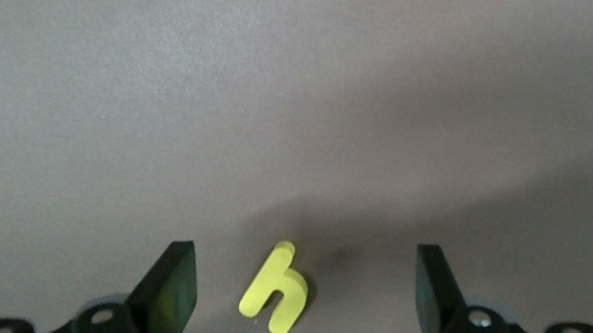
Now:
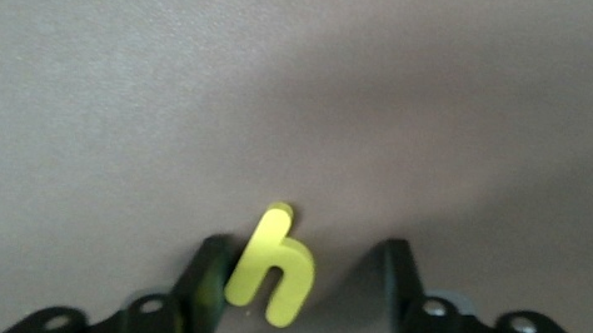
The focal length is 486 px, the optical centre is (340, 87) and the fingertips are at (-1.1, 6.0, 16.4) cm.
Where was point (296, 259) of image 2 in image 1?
[294, 285]
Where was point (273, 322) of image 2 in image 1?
[274, 332]
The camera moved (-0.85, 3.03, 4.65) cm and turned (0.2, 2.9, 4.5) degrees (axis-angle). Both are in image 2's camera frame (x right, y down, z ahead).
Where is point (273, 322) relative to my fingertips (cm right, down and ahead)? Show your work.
In image 1: (274, 332)
Lens distortion: small, but the shift is too small to rely on once the turn is undone
Depth ≈ 14.7 cm
Right of the camera = (x - centre x) · depth / focal length = (273 - 340) · 14.7 / 486 = -2.0 cm
Down from the camera = (y - centre y) · depth / focal length = (322 - 87) · 14.7 / 486 = 7.1 cm
From the fingertips = (right, down, depth) - fingertips = (-2.0, 7.1, 14.7) - (-1.1, 6.0, 16.4) = (-0.9, 1.1, -1.7) cm
Between the fingers? yes
